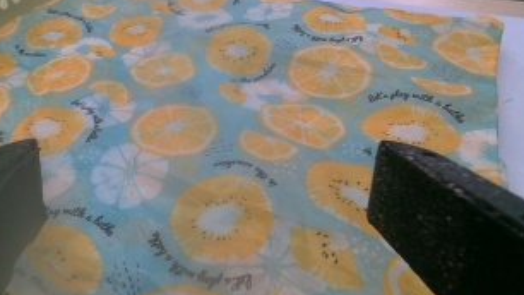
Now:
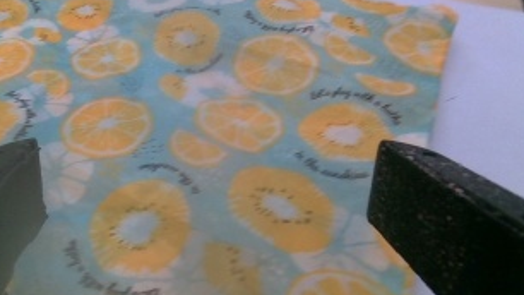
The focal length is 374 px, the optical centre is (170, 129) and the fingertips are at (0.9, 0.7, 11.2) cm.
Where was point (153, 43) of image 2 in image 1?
[206, 56]
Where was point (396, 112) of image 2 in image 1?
[458, 111]
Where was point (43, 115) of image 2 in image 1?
[110, 121]
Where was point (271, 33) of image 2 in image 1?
[321, 43]
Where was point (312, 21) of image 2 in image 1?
[360, 32]
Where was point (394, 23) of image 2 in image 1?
[441, 32]
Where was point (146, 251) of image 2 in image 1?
[231, 240]
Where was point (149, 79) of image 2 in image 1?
[208, 87]
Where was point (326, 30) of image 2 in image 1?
[374, 39]
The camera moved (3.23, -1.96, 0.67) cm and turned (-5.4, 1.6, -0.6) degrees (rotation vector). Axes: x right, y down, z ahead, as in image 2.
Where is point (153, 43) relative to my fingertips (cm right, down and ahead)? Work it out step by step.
Same point in image 1: (206, 56)
Lens distortion: small
With the camera's turn undone = (206, 56) rotated by (5.4, -1.6, 0.6) degrees = (197, 19)
Shift in x = 197 - 153 = 44 px
Pixels from centre = 197 - 170 = 27 px
Depth = (focal length × move right - pixels from centre × move ahead) / shift = (374 × 3.23 - 27 × 0.67) / 44 = (1208.02 - 18.09) / 44 = 1189.93 / 44 = 27.0 cm
Right of the camera = (x - centre x) × depth / focal length = (153 - 170) × 27.0 / 374 = -1.2 cm
Down from the camera = (y - centre y) × depth / focal length = (43 - 129) × 27.0 / 374 = -6.2 cm
From the fingertips = (right, down, depth) - fingertips = (-1.2, -6.2, 27.0) - (0.9, 0.7, 11.2) = (-2.1, -6.9, 15.8) cm
If I closed now, would that point be between the fingertips? no
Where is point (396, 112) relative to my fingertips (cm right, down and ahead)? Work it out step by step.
Same point in image 1: (458, 111)
Lens distortion: small
With the camera's turn undone = (458, 111) rotated by (5.4, -1.6, 0.6) degrees = (444, 79)
Shift in x = 444 - 396 = 48 px
Pixels from centre = 444 - 170 = 274 px
Depth = (focal length × move right - pixels from centre × move ahead) / shift = (374 × 3.23 - 274 × 0.67) / 48 = (1208.02 - 183.58) / 48 = 1024.44 / 48 = 21.3 cm
Right of the camera = (x - centre x) × depth / focal length = (396 - 170) × 21.3 / 374 = 12.9 cm
Down from the camera = (y - centre y) × depth / focal length = (112 - 129) × 21.3 / 374 = -1.0 cm
From the fingertips = (right, down, depth) - fingertips = (12.9, -1.0, 21.3) - (0.9, 0.7, 11.2) = (12.0, -1.7, 10.1) cm
If I closed now, would that point be between the fingertips? no
